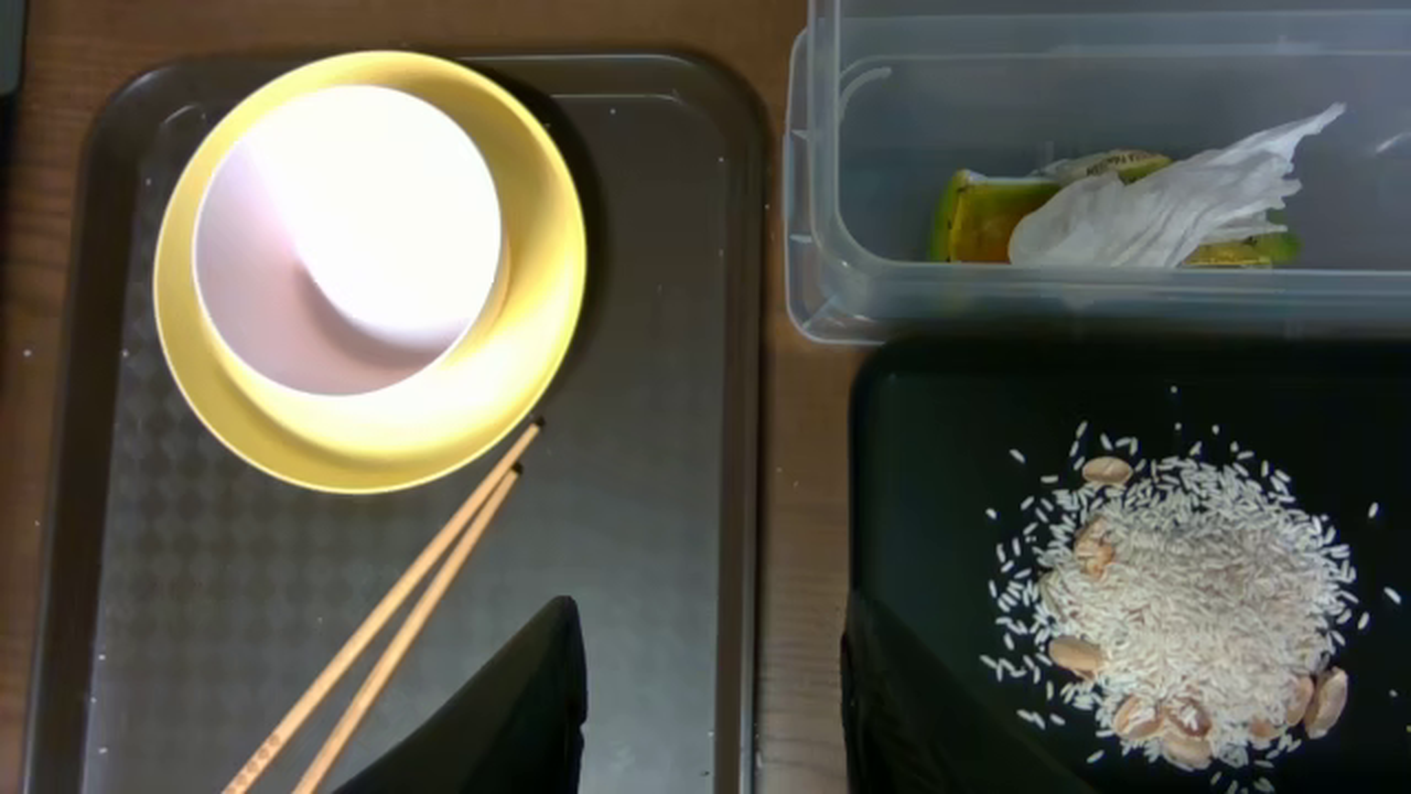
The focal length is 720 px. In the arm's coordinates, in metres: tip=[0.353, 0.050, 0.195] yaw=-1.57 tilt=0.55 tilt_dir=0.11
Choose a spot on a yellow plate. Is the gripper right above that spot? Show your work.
Yellow plate: at (375, 442)
Spot straight below the gripper: (732, 537)
Error right in the picture ≈ -0.153 m
Error up in the picture ≈ 0.038 m
Picture right, in the arm's axes = (cos(yaw), sin(yaw)) = (cos(-1.57), sin(-1.57)) = (0.001, -1.000)
Picture up, in the arm's axes = (-sin(yaw), cos(yaw)) = (1.000, 0.001)
Move = error right × picture right + error up × picture up = -0.153 × (0.001, -1.000) + 0.038 × (1.000, 0.001) = (0.038, 0.153) m
New position = tip + move = (0.353, 0.050) + (0.038, 0.153) = (0.391, 0.203) m
Distance to move = √(0.038² + 0.153²) = 0.158 m
Lined up (within 0.02 m)? 0.158 ≥ 0.02, so no
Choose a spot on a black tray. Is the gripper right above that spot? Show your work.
Black tray: at (223, 570)
Spot straight below the gripper: (732, 537)
Error right in the picture ≈ -0.221 m
Error up in the picture ≈ -0.018 m
Picture right, in the arm's axes = (cos(yaw), sin(yaw)) = (cos(-1.57), sin(-1.57)) = (0.001, -1.000)
Picture up, in the arm's axes = (-sin(yaw), cos(yaw)) = (1.000, 0.001)
Move = error right × picture right + error up × picture up = -0.221 × (0.001, -1.000) + (-0.018) × (1.000, 0.001) = (-0.018, 0.221) m
New position = tip + move = (0.353, 0.050) + (-0.018, 0.221) = (0.335, 0.271) m
Distance to move = √((-0.018)² + 0.221²) = 0.222 m
Lined up (within 0.02 m)? 0.222 ≥ 0.02, so no
